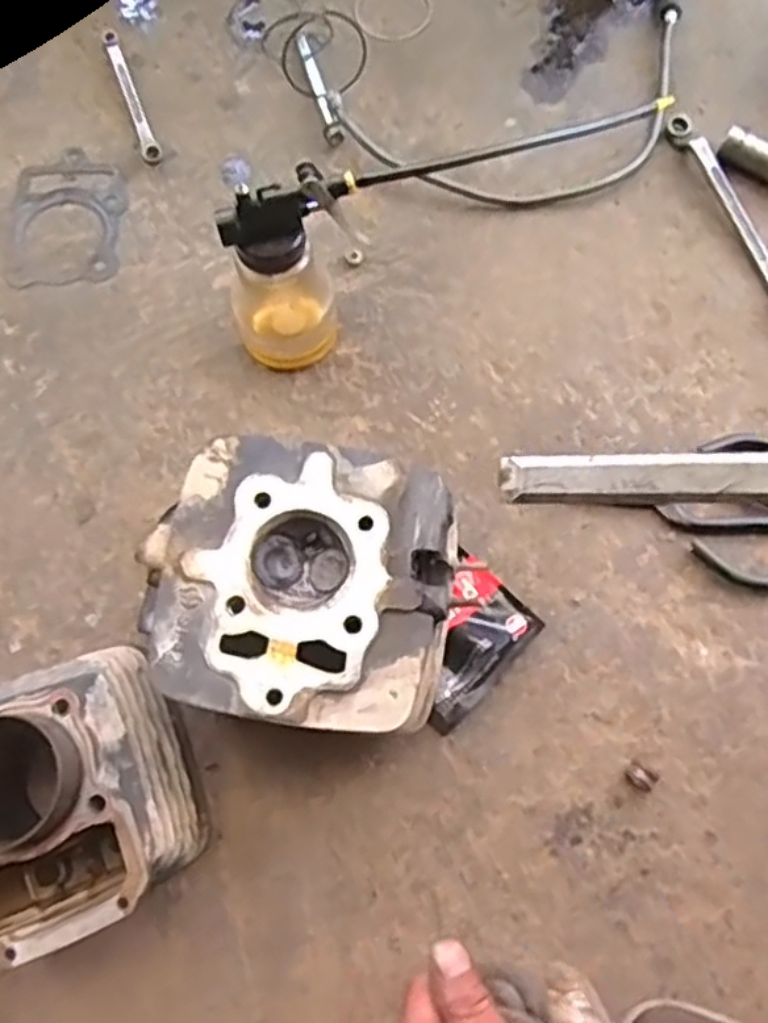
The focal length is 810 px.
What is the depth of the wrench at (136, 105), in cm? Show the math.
Opposite edges: (109, 29), (155, 164)
True size across the line of sight ≈ 11.3 cm
Apparent size = sqrt((155 - 109)^2 + (164 - 29)^2) = 143 px
Distance from the camera = focal length * true size / apparent size = 810 * 11.3 / 143 = 64.0 cm
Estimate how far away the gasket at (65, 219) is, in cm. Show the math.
Opposite edges: (69, 149), (69, 284)
True size across the line of sight ≈ 10.3 cm
Apparent size = 284 - 149 = 135 px
Distance from the camera = focal length * true size / apparent size = 810 * 10.3 / 135 = 61.8 cm
